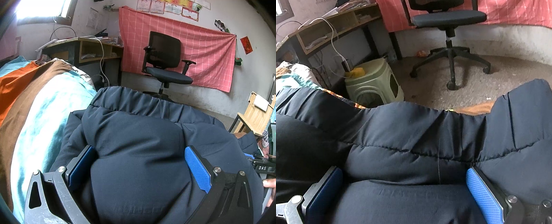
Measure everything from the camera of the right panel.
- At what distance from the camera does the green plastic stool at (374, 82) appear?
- 71.5 cm
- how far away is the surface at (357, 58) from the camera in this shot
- 139.4 cm
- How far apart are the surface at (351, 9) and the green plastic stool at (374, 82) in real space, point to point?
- 62.5 cm
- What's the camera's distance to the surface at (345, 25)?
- 78.6 cm
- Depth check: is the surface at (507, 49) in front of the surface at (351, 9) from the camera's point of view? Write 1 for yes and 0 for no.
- 0
